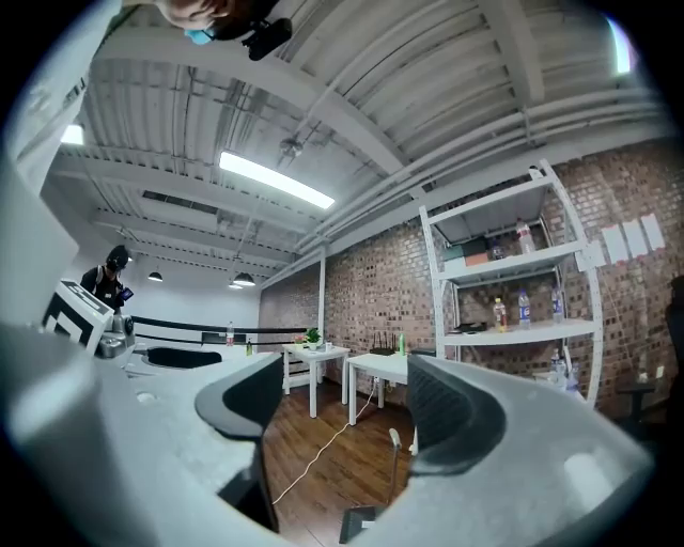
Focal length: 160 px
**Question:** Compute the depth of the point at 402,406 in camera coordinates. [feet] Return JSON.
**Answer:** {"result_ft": 4.9}

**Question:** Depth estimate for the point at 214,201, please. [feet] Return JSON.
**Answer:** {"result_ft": 5.7}

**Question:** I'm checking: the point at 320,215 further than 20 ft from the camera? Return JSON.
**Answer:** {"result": false}

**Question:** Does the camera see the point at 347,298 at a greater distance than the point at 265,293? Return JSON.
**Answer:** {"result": false}

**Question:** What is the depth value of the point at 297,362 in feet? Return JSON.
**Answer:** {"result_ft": 8.0}

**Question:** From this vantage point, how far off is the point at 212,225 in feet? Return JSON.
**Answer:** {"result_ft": 7.4}

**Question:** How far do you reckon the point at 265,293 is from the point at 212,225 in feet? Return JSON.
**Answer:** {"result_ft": 13.8}

